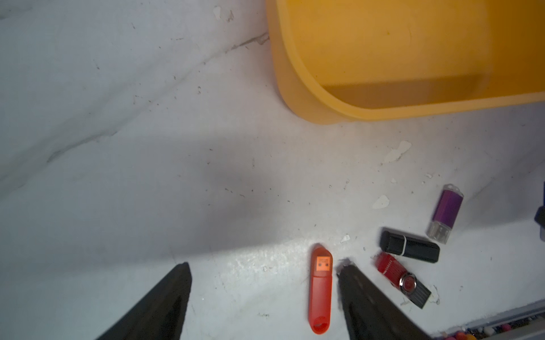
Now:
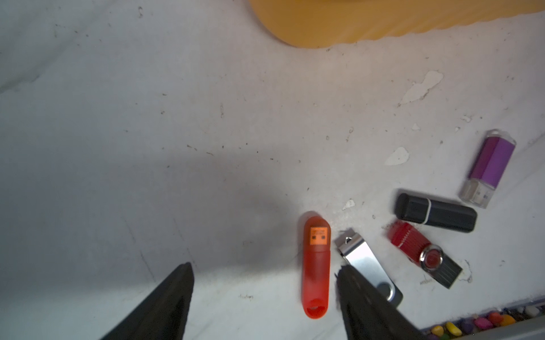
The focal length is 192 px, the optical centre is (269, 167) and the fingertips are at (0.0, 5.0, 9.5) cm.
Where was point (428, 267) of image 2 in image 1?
[406, 290]
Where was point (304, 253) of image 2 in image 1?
[311, 277]
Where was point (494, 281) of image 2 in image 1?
[456, 304]
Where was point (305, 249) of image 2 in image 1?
[312, 274]
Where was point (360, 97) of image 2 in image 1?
[353, 157]
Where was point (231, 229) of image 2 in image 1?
[254, 256]
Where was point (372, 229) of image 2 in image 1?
[363, 259]
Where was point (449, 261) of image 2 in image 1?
[421, 286]
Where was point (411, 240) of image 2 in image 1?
[392, 268]
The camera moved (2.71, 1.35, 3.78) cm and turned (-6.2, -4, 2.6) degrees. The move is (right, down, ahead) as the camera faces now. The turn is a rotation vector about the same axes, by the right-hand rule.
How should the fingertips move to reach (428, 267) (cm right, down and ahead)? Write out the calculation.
In image 1: (406, 290)
Lens distortion: small
Corrected for the turn = (406, 290) rotated by (6.2, 4, -2.6) degrees = (423, 262)
Shift in x = 423 - 428 = -5 px, too small to triangulate
Depth ≈ 13.0 cm
Right of the camera ≈ 10.9 cm
Down from the camera ≈ 6.4 cm
From the fingertips = (right, down, depth) - fingertips = (10.9, 6.4, 13.0) - (0.0, 5.0, 9.5) = (10.9, 1.4, 3.5) cm
Between the fingers? no
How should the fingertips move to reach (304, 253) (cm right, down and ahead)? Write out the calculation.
In image 1: (311, 277)
Lens distortion: small
Corrected for the turn = (311, 277) rotated by (6.2, 4, -2.6) degrees = (327, 250)
Shift in x = 327 - 304 = 23 px
Pixels from centre = 327 - 269 = 58 px
Depth = (focal length × move right - pixels from centre × move ahead) / shift = (192 × 2.71 - 58 × 3.78) / 23 = (520.32 - 219.24) / 23 = 301.08 / 23 = 13.1 cm
Right of the camera ≈ 2.4 cm
Down from the camera ≈ 5.5 cm
From the fingertips = (right, down, depth) - fingertips = (2.4, 5.5, 13.1) - (0.0, 5.0, 9.5) = (2.4, 0.5, 3.6) cm
Between the fingers? no
